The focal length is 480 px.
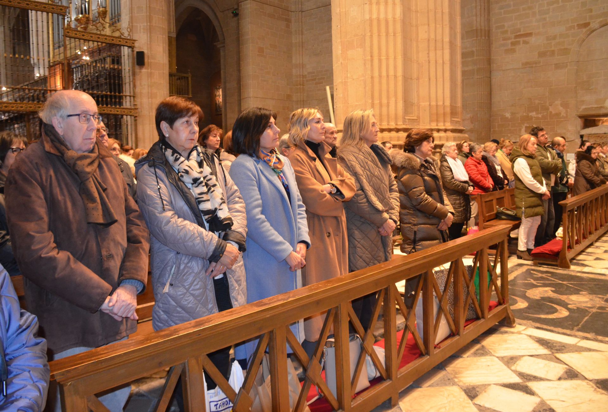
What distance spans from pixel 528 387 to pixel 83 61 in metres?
11.8

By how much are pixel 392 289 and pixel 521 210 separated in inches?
161

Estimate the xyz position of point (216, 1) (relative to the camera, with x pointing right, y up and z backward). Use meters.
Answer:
(-2.62, 6.12, -14.32)

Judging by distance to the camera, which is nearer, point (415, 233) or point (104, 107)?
point (415, 233)

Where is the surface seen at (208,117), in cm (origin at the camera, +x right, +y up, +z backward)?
(-385, 355, -1927)

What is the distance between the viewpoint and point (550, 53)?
12.6 meters

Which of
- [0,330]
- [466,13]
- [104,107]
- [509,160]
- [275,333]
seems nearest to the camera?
[0,330]

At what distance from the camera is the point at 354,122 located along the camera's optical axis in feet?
11.5

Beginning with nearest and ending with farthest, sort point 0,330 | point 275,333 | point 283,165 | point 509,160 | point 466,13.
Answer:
point 0,330 → point 275,333 → point 283,165 → point 509,160 → point 466,13

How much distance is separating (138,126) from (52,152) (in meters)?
8.67

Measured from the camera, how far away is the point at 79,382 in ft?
4.47

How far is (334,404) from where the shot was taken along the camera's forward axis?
2223 mm

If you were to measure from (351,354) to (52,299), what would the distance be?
1382mm

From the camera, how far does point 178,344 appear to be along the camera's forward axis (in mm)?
1600

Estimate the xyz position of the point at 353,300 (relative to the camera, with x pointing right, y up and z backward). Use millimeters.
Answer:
(328, -630, -3195)

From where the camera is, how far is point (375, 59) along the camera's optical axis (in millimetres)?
6703

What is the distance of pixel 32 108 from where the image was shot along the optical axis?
8805mm

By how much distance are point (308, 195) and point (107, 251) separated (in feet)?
4.36

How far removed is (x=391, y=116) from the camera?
6816mm

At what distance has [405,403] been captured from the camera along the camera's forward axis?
258cm

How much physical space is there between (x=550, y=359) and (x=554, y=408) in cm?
71

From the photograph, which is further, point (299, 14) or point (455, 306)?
point (299, 14)

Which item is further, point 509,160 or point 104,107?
point 104,107
